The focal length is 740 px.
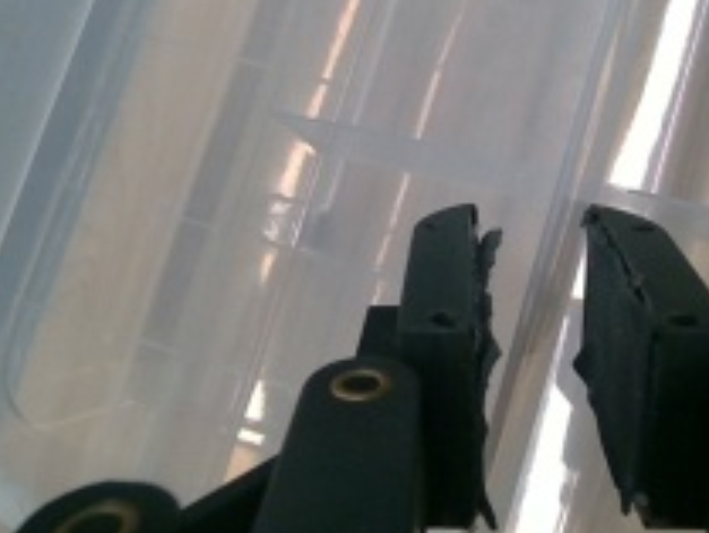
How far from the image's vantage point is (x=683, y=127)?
0.869ft

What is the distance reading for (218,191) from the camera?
34.7cm

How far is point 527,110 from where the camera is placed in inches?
11.47

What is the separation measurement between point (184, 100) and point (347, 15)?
0.294ft

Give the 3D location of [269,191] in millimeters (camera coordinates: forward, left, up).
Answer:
(335, 36, 34)

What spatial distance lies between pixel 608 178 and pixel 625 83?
0.040 metres

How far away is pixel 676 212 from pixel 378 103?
13.4 cm

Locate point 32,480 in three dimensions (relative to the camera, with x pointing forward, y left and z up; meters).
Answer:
(0.357, 0.141, -0.095)

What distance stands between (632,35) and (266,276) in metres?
0.183

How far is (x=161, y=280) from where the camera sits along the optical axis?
0.351m

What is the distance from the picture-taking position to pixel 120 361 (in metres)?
0.352

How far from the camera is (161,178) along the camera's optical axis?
1.186 feet

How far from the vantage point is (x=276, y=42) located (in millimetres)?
348

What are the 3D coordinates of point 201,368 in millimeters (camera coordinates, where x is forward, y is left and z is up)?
(333, 64, -43)

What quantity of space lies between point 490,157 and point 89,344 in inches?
8.01

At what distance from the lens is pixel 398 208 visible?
305mm

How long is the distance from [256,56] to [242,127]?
0.035 m

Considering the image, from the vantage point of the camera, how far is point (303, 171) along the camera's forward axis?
330 mm
